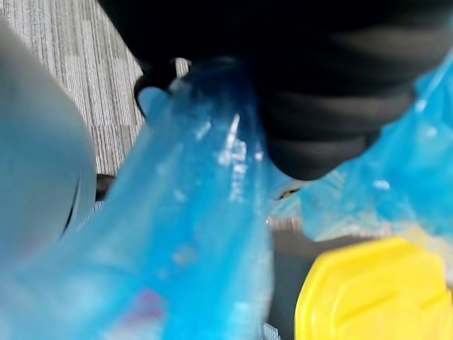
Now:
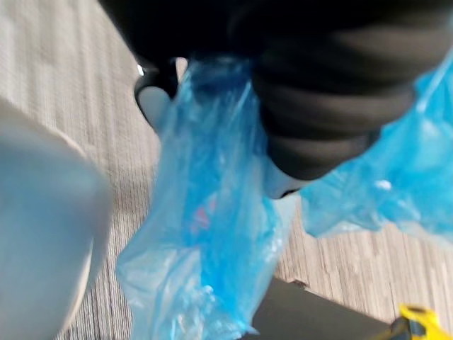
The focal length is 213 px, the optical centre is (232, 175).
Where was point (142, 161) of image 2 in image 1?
hidden
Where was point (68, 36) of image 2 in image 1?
hidden
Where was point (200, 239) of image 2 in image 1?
hidden
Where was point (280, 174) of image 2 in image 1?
on the gripper
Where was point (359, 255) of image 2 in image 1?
hidden
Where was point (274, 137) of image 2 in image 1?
on the gripper
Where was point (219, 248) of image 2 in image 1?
hidden
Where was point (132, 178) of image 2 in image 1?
hidden
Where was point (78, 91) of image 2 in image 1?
hidden
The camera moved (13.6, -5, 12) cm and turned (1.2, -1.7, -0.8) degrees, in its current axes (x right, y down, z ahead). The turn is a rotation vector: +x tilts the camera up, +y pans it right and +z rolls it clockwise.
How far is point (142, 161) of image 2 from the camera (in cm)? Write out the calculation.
In image 1: hidden, so can't triangulate
Depth ≈ 50.7 cm
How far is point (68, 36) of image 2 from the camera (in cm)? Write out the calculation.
In image 1: hidden, so can't triangulate
Depth ≈ 47.4 cm
